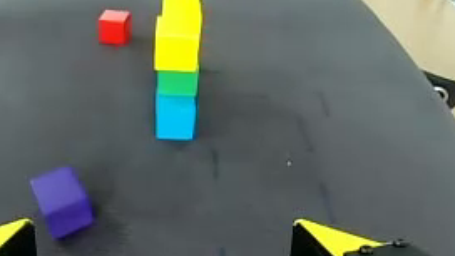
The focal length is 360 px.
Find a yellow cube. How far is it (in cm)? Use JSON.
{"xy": [174, 37], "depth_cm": 24.0}
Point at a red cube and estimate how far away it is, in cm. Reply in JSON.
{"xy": [116, 22], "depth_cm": 38.0}
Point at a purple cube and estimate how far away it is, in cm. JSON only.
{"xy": [62, 201], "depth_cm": 19.5}
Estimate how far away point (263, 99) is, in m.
0.326
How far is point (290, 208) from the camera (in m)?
0.232
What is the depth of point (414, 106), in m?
0.327
